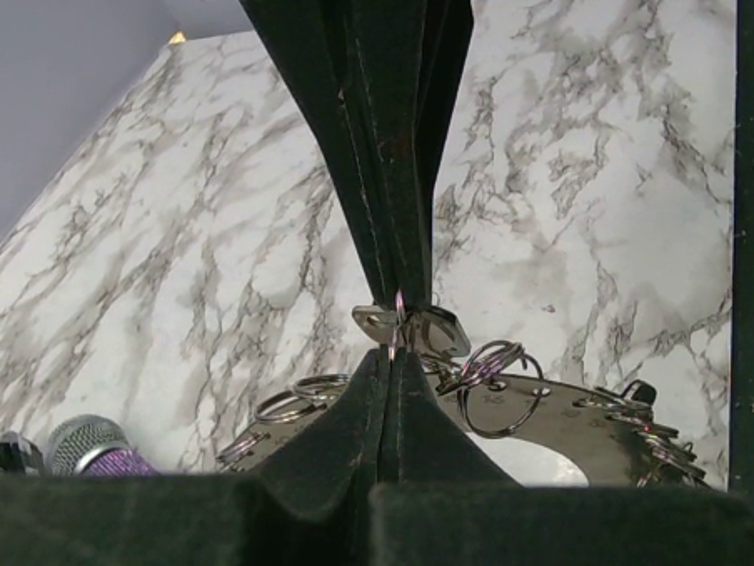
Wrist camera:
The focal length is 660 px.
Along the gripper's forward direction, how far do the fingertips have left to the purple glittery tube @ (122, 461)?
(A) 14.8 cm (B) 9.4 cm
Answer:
B
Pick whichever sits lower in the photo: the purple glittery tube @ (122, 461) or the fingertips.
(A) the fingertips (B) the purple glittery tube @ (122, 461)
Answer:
B
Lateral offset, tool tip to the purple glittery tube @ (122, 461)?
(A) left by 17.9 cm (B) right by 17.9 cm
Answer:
A
